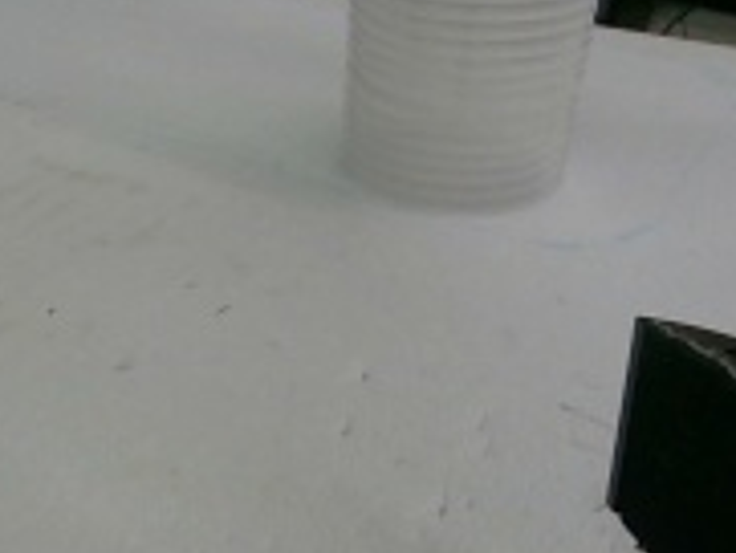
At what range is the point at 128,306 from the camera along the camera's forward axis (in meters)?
0.22

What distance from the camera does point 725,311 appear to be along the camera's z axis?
9.29 inches

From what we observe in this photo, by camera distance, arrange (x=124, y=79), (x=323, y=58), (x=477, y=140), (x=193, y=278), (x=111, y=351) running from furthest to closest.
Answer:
1. (x=323, y=58)
2. (x=124, y=79)
3. (x=477, y=140)
4. (x=193, y=278)
5. (x=111, y=351)

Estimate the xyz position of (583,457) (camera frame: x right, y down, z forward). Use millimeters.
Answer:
(42, 36, 187)

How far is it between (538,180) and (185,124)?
0.417ft

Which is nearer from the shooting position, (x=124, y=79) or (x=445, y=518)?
(x=445, y=518)

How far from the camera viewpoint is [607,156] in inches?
12.27

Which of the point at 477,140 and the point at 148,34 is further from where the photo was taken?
the point at 148,34

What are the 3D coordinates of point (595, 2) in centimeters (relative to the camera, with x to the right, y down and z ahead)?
(6.0, -7.5, 26.6)

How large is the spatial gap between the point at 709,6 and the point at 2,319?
2860 millimetres

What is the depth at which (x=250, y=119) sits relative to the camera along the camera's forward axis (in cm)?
32.7

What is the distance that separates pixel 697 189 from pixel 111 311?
18.2 cm

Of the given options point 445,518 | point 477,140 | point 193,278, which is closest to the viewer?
point 445,518

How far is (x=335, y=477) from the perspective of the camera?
0.17 metres

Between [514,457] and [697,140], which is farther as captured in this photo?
[697,140]

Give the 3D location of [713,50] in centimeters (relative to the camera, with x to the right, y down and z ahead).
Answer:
(13.9, -9.3, 40.9)

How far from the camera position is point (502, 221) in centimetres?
26.9

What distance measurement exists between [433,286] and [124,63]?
0.21m

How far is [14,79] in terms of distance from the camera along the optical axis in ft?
1.17

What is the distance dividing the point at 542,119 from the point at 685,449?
0.18 meters

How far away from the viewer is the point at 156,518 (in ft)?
0.53

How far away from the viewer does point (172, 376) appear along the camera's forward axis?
197 mm

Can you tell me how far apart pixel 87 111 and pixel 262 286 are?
143 millimetres
